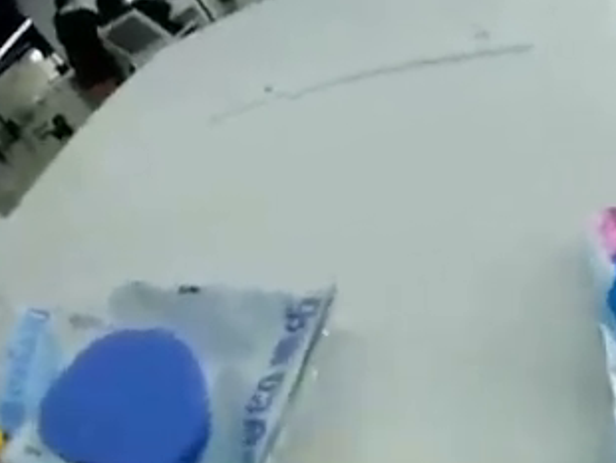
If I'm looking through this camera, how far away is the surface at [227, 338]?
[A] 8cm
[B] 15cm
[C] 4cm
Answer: [B]
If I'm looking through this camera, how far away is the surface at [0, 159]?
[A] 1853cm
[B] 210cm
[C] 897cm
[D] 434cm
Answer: [D]
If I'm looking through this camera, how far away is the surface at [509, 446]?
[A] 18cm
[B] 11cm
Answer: [B]
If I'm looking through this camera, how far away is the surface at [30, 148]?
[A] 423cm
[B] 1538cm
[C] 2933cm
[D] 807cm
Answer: [A]
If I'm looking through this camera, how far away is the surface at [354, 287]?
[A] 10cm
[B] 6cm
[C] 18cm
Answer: [C]
